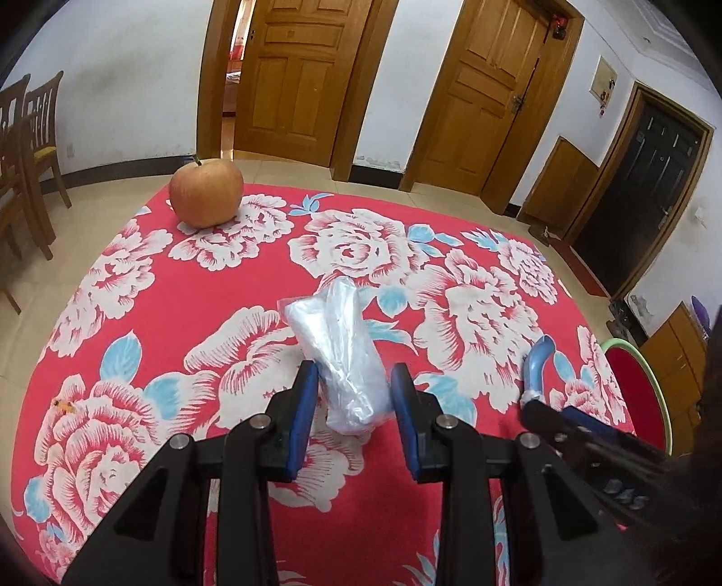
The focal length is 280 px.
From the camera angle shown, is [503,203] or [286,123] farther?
[503,203]

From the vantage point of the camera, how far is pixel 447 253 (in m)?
0.284

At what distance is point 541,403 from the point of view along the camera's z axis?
0.129 meters

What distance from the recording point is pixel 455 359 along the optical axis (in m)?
0.187

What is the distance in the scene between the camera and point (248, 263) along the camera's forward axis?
0.675 feet

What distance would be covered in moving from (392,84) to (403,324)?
1.606 m

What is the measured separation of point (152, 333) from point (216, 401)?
2.61 inches

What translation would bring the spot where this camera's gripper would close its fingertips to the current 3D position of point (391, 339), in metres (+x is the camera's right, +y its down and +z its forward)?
(0.023, -0.007, 0.056)

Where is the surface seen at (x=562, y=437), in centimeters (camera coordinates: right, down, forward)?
(10.5, 7.2, 10.0)

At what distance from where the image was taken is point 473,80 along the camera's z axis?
137.1cm

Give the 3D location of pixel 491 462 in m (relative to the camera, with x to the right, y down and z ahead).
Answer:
(0.037, 0.046, 0.061)

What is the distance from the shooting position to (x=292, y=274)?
20.9 centimetres

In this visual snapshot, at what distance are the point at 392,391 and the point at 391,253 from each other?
17.1cm

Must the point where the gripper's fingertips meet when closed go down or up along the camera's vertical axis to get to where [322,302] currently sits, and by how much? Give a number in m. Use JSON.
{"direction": "up", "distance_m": 0.033}

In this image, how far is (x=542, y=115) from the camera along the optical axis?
1379 mm

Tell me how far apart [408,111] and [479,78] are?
2.353 feet

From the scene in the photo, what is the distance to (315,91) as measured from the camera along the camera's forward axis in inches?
54.96

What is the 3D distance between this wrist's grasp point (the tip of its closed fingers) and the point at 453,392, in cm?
7.7

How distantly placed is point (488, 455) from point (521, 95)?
2499mm

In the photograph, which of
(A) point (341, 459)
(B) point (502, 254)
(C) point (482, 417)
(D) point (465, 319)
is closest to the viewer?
(A) point (341, 459)

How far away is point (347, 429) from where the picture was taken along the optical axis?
0.105 m

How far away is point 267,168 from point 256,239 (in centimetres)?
164.5

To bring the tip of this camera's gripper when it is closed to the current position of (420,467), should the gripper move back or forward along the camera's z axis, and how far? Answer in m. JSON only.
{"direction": "back", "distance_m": 0.068}

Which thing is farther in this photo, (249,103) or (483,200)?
(483,200)

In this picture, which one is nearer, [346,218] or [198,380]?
[198,380]

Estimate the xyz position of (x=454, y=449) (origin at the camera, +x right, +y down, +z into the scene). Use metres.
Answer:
(0.026, 0.041, 0.064)

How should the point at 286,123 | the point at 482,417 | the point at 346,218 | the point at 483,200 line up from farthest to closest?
1. the point at 483,200
2. the point at 286,123
3. the point at 346,218
4. the point at 482,417
